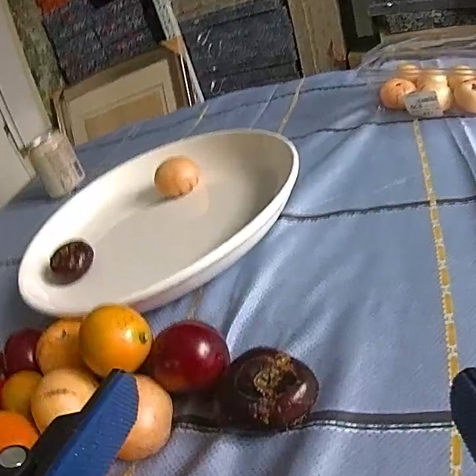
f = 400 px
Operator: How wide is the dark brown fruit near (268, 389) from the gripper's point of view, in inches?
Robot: 1.7 inches
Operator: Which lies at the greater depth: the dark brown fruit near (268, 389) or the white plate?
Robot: the white plate
